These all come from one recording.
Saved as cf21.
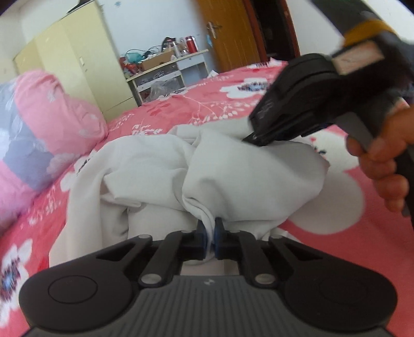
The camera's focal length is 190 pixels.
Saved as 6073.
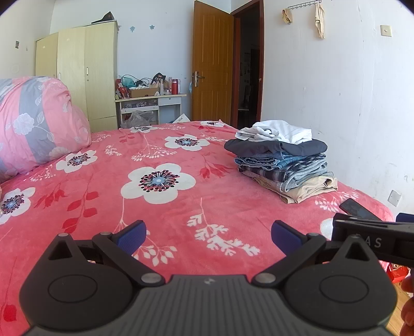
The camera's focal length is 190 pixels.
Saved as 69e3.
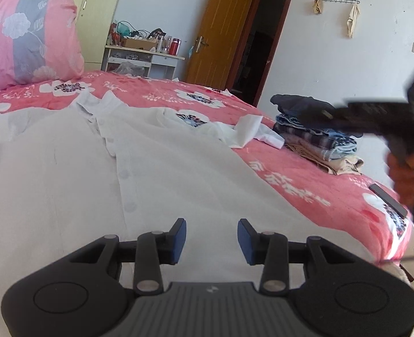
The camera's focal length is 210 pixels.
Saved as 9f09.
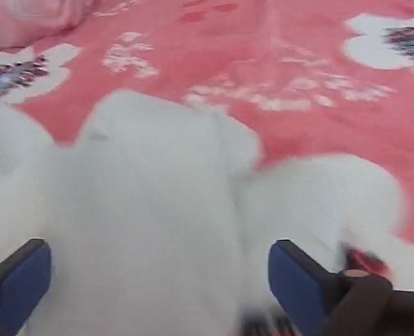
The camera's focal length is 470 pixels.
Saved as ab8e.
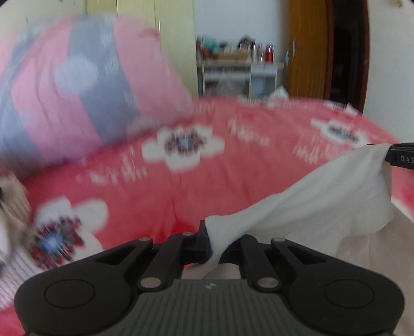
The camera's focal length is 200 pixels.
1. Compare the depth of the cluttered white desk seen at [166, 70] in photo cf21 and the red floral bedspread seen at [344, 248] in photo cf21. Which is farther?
The cluttered white desk.
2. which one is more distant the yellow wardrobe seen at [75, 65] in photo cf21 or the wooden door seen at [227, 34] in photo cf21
The wooden door.
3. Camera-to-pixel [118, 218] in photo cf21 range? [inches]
6.3 inches.
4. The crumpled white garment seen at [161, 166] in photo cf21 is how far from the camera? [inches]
6.6 inches.
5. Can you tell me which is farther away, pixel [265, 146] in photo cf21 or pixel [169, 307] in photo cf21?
Pixel [265, 146] in photo cf21.
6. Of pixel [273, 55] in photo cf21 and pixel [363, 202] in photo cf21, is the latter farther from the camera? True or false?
False.
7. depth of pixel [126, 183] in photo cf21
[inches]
6.1 inches.
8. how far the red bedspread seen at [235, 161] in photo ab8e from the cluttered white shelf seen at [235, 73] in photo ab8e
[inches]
62.9 inches.
